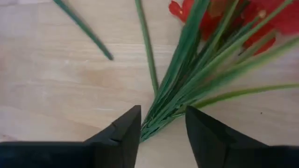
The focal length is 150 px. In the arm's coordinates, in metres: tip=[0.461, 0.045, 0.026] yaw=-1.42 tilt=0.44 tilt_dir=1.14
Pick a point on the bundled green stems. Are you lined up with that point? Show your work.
Bundled green stems: at (161, 118)
Going straight down, the gripper lands at: (170, 104)
Error right in the picture ~ -0.009 m
Error up in the picture ~ -0.014 m
Picture right, in the arm's axes = (cos(yaw), sin(yaw)) = (cos(-1.42), sin(-1.42)) = (0.150, -0.989)
Picture up, in the arm's axes = (-sin(yaw), cos(yaw)) = (0.989, 0.150)
Move = error right * picture right + error up * picture up = -0.009 * (0.150, -0.989) + (-0.014) * (0.989, 0.150) = (-0.015, 0.007) m
Target = tip + move = (0.461, 0.045) + (-0.015, 0.007) = (0.446, 0.052) m
Length of the move = sqrt((-0.015)**2 + 0.007**2) = 0.017 m
Lined up (within 0.02 m)? 0.017 < 0.02, so yes
